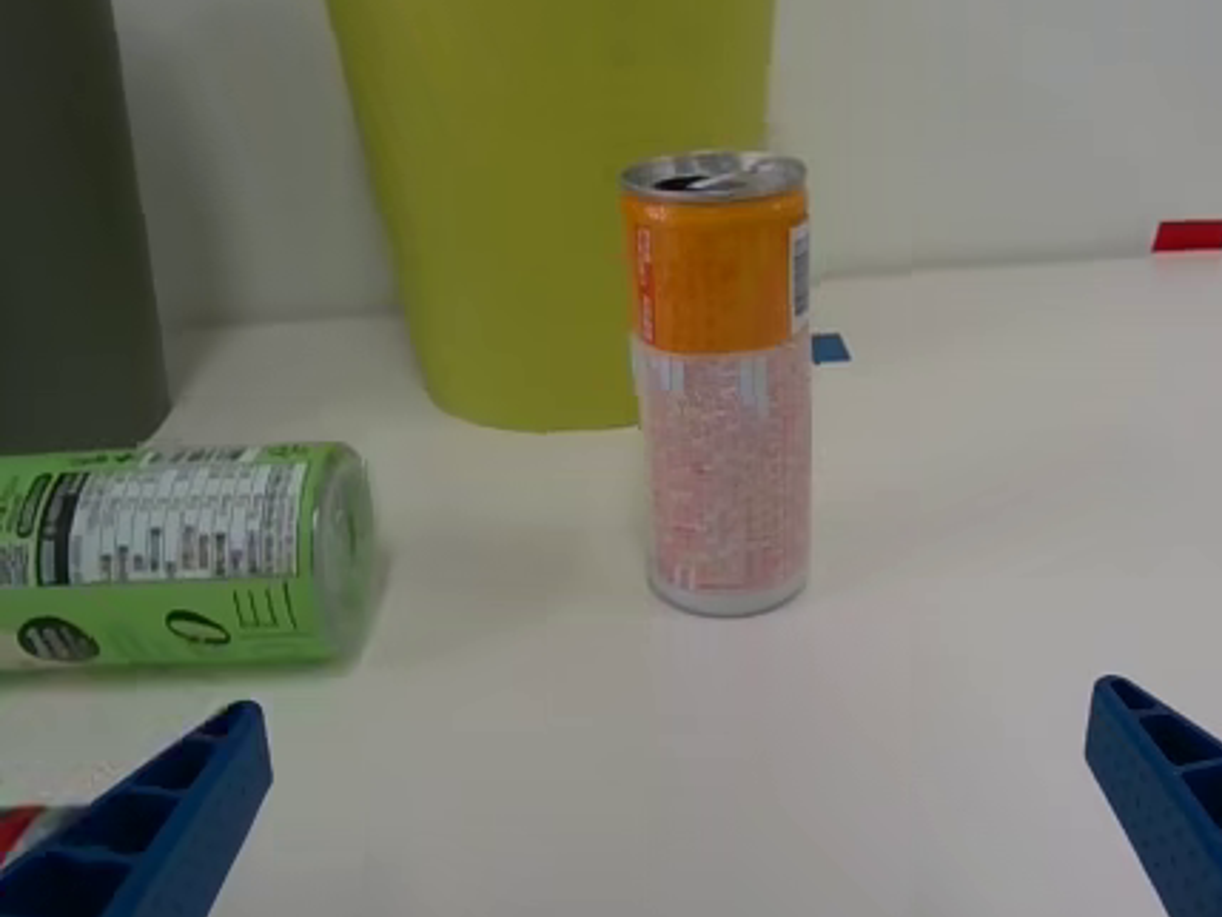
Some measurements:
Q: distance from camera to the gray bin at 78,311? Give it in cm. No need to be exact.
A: I'd estimate 44 cm.
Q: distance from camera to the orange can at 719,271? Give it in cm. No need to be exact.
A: I'd estimate 29 cm.
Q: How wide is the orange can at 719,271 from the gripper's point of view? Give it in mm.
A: About 51 mm across.
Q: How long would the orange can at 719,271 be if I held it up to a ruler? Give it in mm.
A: around 139 mm
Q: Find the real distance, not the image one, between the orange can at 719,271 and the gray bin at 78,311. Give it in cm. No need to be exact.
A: About 29 cm apart.
